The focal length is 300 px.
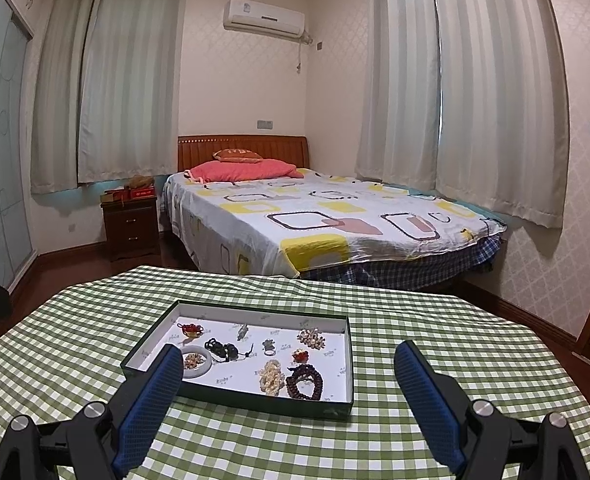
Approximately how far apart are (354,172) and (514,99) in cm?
150.6

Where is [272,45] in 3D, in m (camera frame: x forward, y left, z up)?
(2.673, 0.222, 2.074)

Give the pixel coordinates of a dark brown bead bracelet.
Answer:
[306, 381]

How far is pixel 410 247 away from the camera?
1052 mm

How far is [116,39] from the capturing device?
1.80m

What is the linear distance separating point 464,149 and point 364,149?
926mm

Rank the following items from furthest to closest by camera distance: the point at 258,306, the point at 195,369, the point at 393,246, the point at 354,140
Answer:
the point at 354,140 → the point at 393,246 → the point at 258,306 → the point at 195,369

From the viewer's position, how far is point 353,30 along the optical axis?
227.2 centimetres

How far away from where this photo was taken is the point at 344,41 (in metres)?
2.41

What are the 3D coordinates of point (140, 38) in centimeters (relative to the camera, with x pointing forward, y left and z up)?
(191.5, 131.9, 181.6)

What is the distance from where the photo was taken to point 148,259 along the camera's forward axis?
218.3 cm

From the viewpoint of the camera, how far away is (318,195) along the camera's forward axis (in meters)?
1.65

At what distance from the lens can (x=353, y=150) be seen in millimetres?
2592

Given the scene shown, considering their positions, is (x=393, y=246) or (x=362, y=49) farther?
(x=362, y=49)

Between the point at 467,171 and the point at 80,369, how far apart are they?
196.9 cm

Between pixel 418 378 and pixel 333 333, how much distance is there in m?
0.45

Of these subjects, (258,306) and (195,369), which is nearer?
(195,369)

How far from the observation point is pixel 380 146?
2.20 meters
